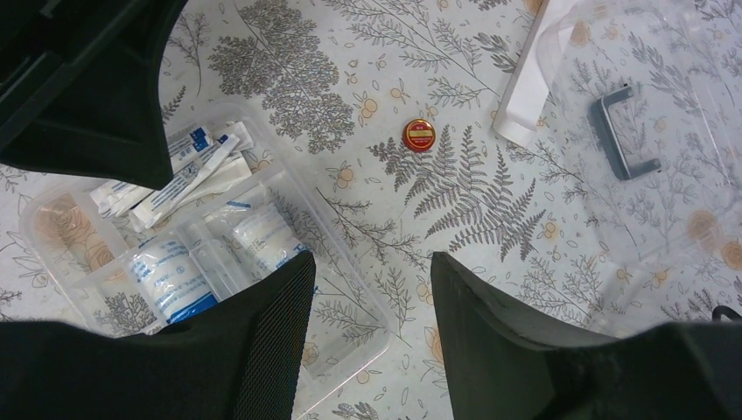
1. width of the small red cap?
26 mm.
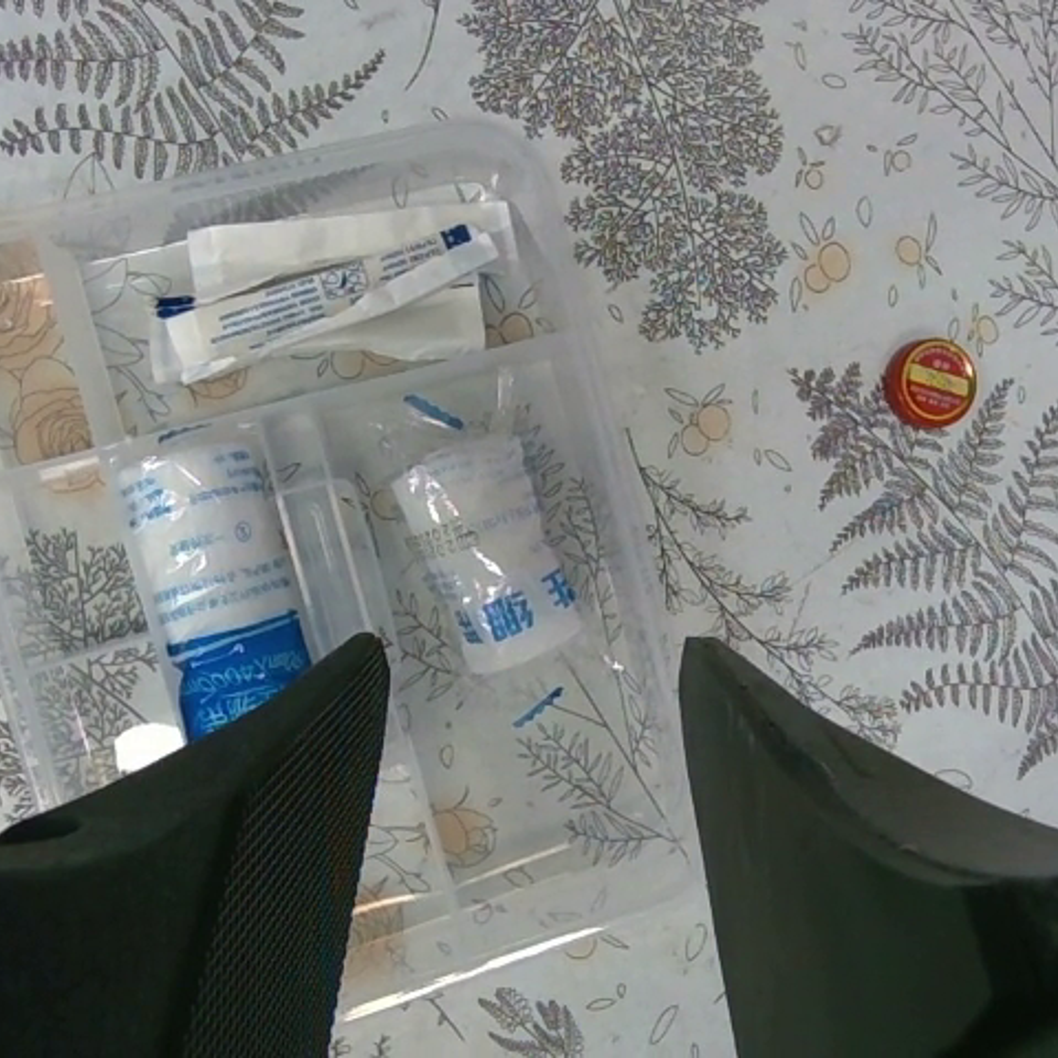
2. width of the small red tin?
28 mm.
